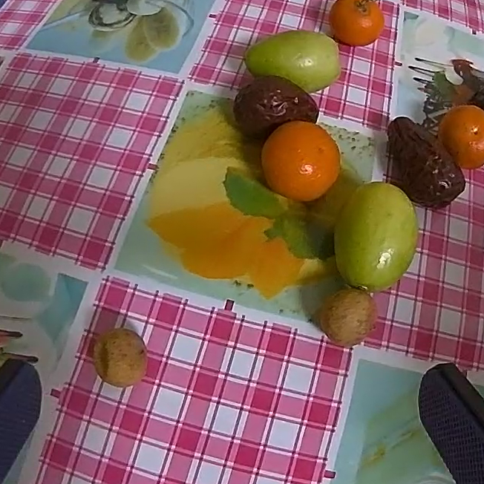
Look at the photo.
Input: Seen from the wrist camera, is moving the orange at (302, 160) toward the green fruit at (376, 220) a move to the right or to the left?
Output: Right
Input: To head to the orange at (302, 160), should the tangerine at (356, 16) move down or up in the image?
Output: Down
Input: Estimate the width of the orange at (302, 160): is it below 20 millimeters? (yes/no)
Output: No
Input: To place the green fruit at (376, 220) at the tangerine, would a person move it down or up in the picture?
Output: Up
